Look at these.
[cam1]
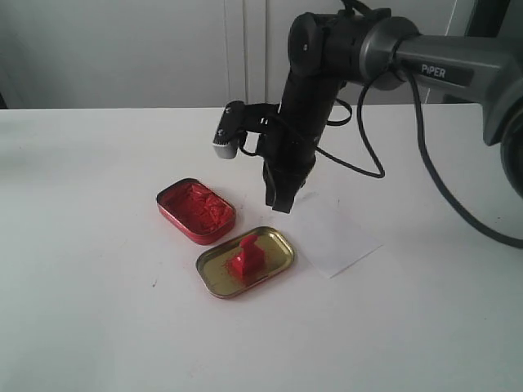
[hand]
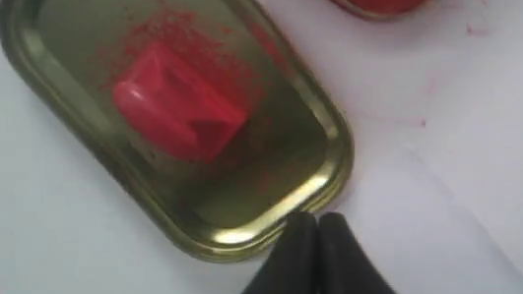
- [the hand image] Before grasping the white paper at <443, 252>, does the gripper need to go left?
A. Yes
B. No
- B
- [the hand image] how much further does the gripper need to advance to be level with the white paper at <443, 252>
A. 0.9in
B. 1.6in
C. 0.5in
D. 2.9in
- D
